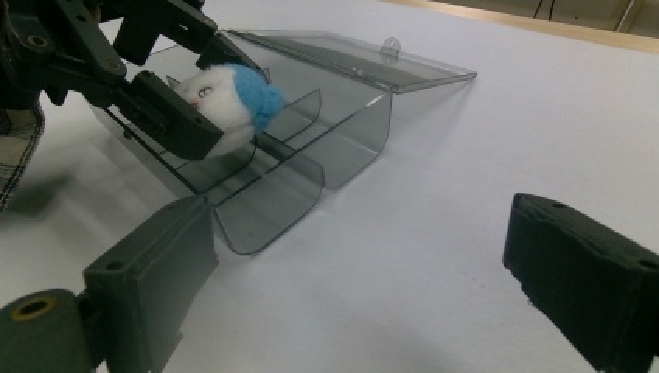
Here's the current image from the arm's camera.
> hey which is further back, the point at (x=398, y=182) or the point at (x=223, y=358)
the point at (x=398, y=182)
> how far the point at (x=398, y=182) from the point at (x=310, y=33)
about 26.2 cm
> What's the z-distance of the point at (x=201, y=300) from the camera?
about 15.4 cm
